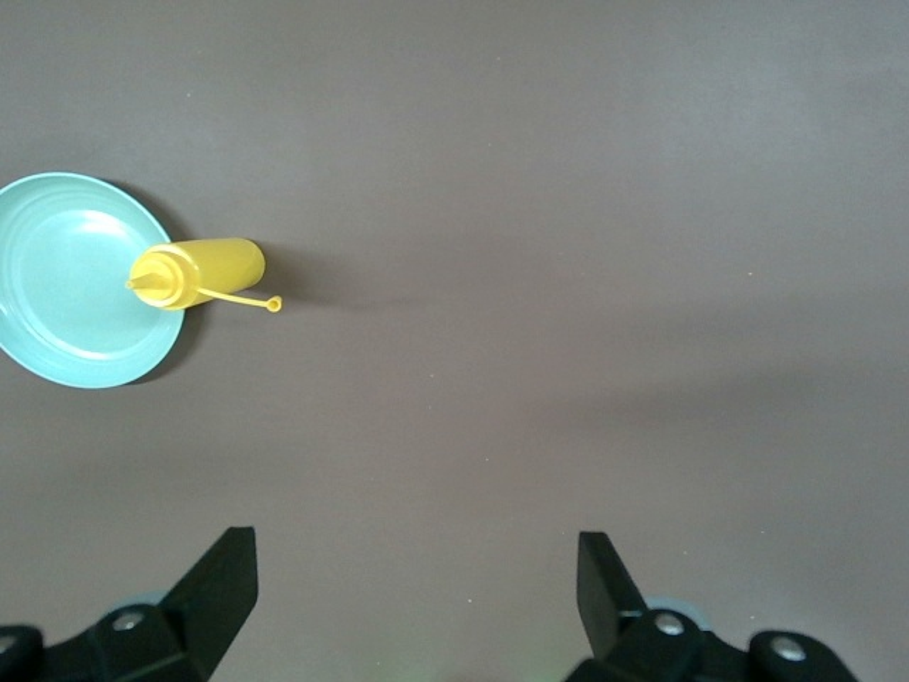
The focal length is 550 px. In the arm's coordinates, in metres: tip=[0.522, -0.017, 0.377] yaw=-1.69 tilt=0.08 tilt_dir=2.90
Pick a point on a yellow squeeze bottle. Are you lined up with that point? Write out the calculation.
Yellow squeeze bottle: at (198, 269)
Where the gripper would land: (446, 328)
Offset right in the picture ≈ -0.174 m
Offset up in the picture ≈ 0.069 m
Picture right, in the arm's axes = (cos(yaw), sin(yaw)) = (cos(-1.69), sin(-1.69)) = (-0.119, -0.993)
Picture up, in the arm's axes = (-sin(yaw), cos(yaw)) = (0.993, -0.119)
Move = offset right × picture right + offset up × picture up = -0.174 × (-0.119, -0.993) + 0.069 × (0.993, -0.119) = (0.089, 0.165) m
New position = tip + move = (0.522, -0.017) + (0.089, 0.165) = (0.611, 0.148) m
Distance to move = √(0.089² + 0.165²) = 0.187 m
Lined up (within 0.02 m)? 0.187 ≥ 0.02, so no
